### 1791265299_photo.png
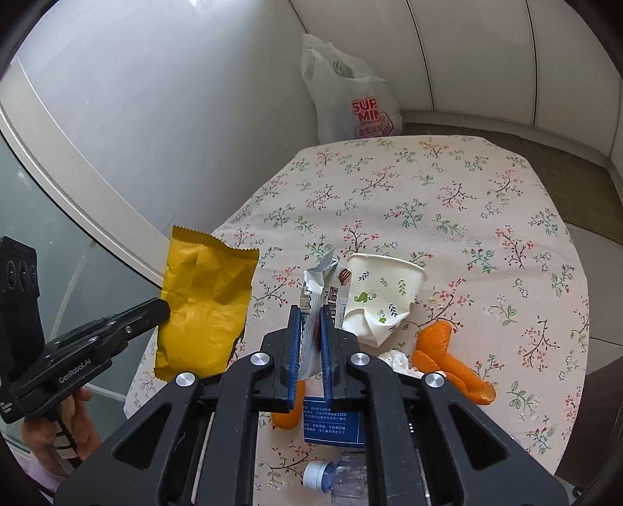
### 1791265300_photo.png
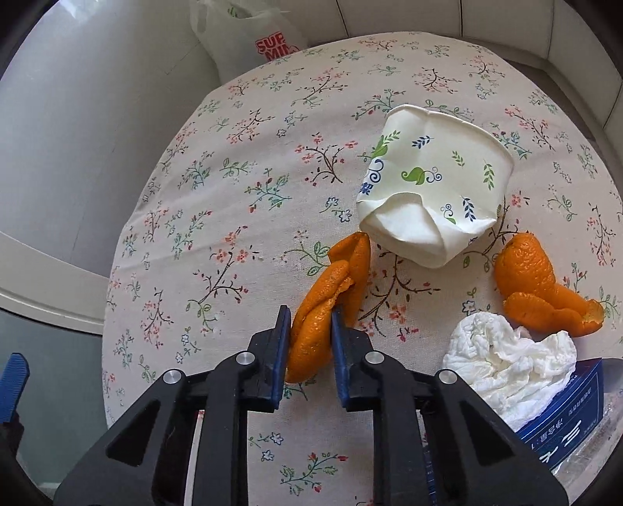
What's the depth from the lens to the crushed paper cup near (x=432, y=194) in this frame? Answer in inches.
4.0 inches

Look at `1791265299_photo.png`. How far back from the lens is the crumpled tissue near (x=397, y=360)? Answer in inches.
7.2 inches

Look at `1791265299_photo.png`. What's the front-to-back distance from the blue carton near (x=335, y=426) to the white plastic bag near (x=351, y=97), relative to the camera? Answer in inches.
19.3 inches

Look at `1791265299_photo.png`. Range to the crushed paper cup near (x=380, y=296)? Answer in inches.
8.4 inches

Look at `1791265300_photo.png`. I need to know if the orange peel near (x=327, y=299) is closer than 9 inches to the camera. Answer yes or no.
yes

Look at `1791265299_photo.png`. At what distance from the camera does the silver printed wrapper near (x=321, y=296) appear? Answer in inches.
4.6 inches

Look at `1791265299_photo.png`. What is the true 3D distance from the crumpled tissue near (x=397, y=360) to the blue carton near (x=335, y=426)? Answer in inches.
3.1 inches

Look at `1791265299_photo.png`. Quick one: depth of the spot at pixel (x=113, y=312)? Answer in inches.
12.5 inches

